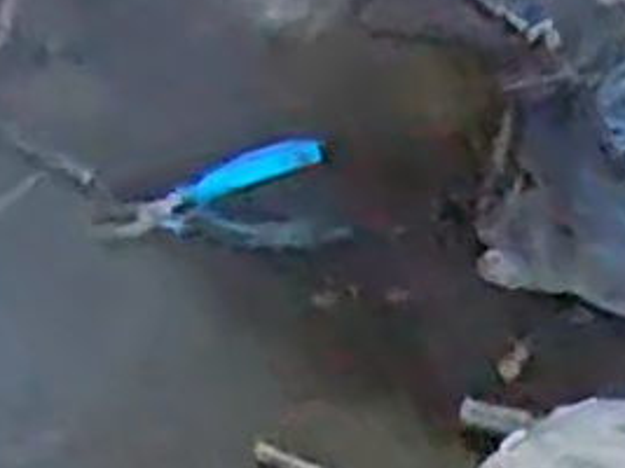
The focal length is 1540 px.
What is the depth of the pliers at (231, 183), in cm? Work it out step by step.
Opposite edges: (98, 225), (323, 163)
Real size parallel to the image plane: about 13.8 cm
Size in pixels = sqrt((323 - 98)^2 + (225 - 163)^2) = 233 px
Distance = focal length * real size / size in pixels = 1540 * 13.8 / 233 = 91.2 cm
